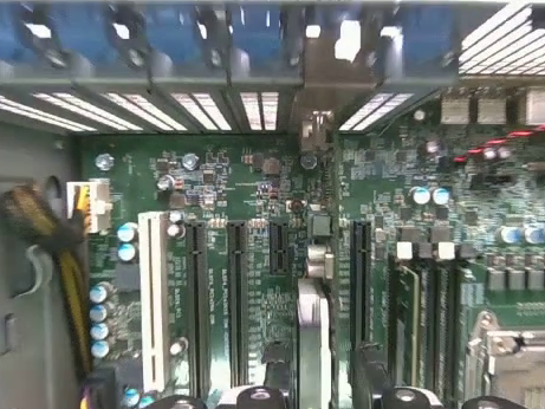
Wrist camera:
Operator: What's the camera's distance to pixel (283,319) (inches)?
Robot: 9.2 in
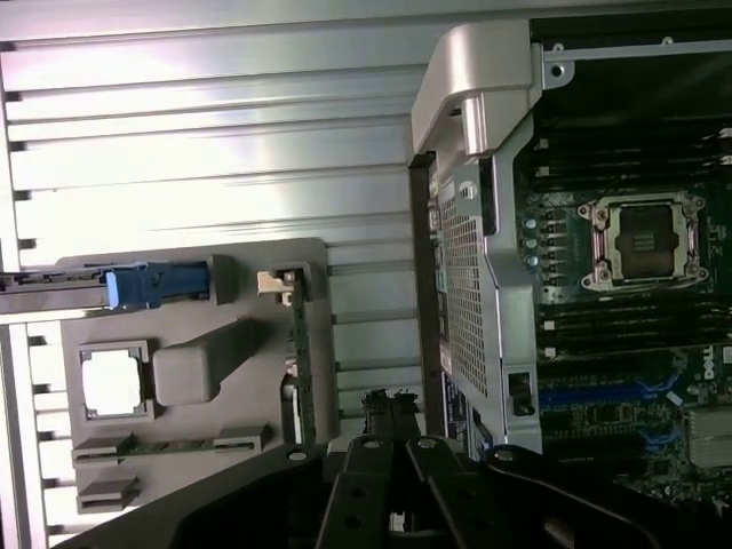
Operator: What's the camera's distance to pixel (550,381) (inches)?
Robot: 13.8 in
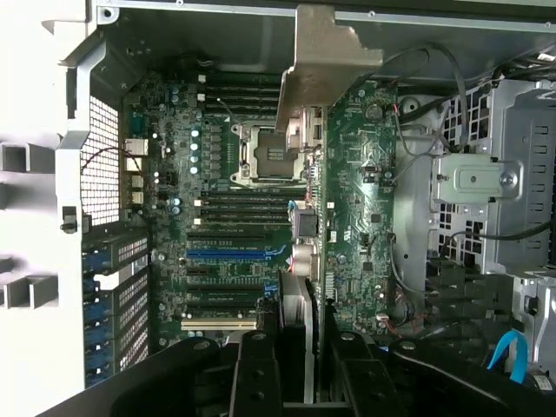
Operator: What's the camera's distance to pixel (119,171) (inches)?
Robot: 13.6 in
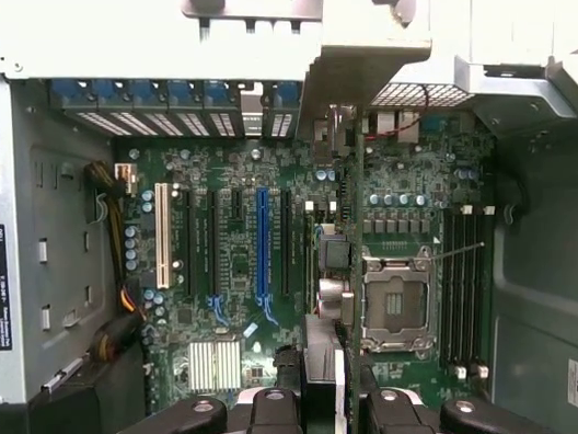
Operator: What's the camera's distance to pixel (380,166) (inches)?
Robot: 14.7 in
